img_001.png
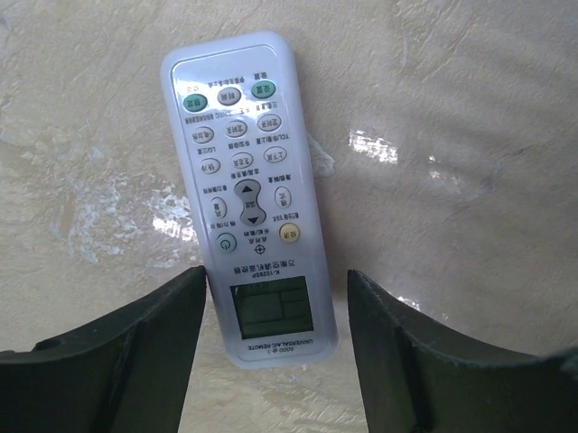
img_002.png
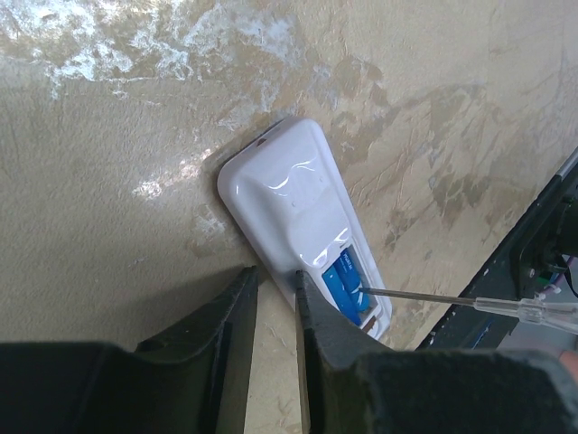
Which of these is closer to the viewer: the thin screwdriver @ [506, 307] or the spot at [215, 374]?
the spot at [215, 374]
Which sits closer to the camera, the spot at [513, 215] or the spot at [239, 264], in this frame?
the spot at [239, 264]
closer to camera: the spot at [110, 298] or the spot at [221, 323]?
the spot at [221, 323]
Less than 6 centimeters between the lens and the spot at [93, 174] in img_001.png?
no
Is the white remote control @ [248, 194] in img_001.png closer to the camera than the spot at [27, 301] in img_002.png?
no
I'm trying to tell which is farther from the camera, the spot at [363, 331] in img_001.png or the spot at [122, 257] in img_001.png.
the spot at [122, 257] in img_001.png
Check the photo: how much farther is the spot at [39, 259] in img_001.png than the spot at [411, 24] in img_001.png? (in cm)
3.3 centimeters
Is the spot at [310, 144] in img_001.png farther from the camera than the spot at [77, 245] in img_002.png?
yes
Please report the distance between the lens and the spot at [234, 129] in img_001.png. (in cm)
12.6 centimeters
